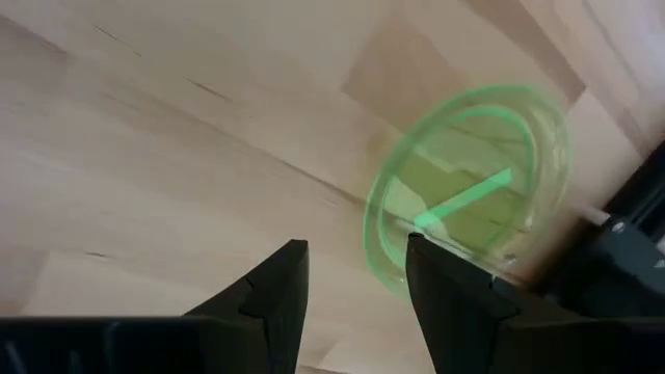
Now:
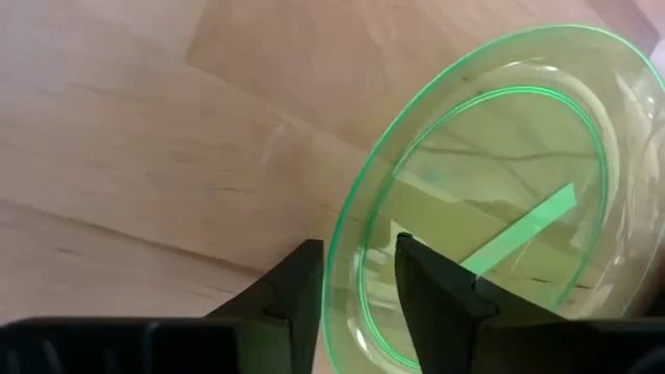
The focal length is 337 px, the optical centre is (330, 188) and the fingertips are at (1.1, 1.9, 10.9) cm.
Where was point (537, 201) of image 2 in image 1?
[493, 172]
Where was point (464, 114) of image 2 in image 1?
[463, 120]
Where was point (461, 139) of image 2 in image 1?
[461, 131]
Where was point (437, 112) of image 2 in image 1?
[449, 117]
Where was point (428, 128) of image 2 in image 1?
[440, 127]
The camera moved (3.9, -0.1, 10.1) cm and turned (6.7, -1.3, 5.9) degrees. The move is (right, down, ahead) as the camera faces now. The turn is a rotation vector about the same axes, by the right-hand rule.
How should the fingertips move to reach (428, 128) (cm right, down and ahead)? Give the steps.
In image 1: (440, 127)
Lens distortion: small
Corrected for the turn = (440, 127) rotated by (-6.7, 1.3, -5.9) degrees = (442, 155)
Parallax in y = 155 − 128 = 27 px
Pixels from centre = 155 − 188 = -33 px
Depth = (focal length × move down − pixels from centre × move ahead) / parallax = (337 × (-0.1) − (-33) × 10.1) / 27 = (-33.7 − (-333.3)) / 27 = 299.6 / 27 = 11.1 cm
Right of the camera = (x − centre x) × depth / focal length = (428 − 330) × 11.1 / 337 = 3.2 cm
Down from the camera = (y − centre y) × depth / focal length = (128 − 188) × 11.1 / 337 = -2.0 cm
Offset = (right, down, depth) − fingertips = (3.2, -2.0, 11.1) − (1.1, 1.9, 10.9) = (2.1, -3.9, 0.2) cm
Between the fingers? no
